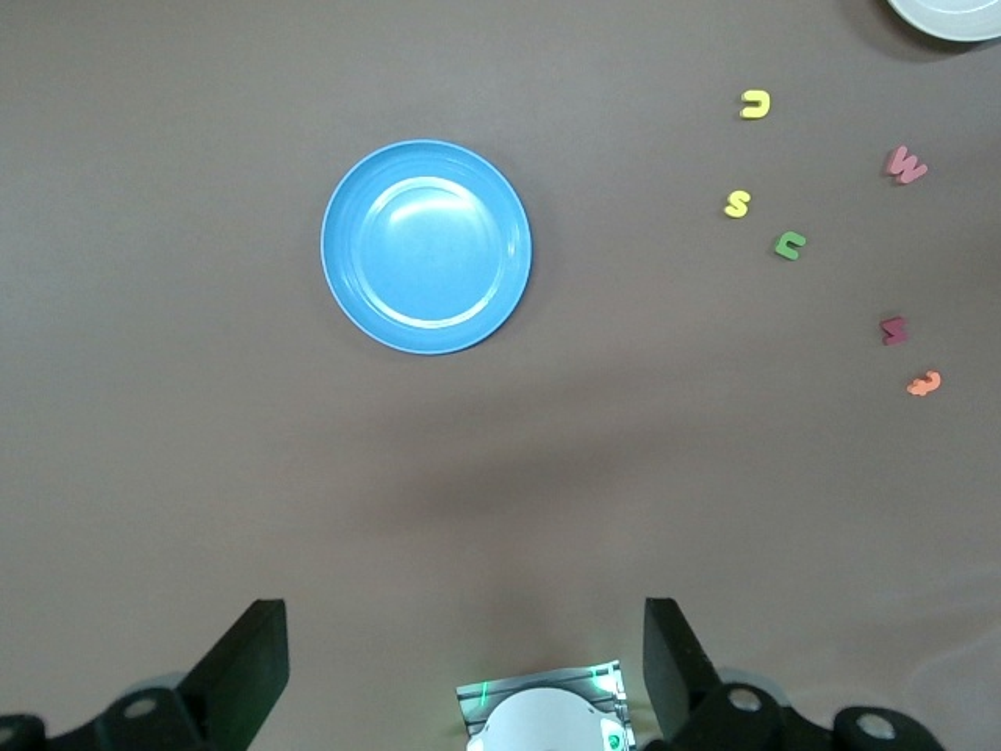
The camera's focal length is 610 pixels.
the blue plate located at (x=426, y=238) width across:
197 mm
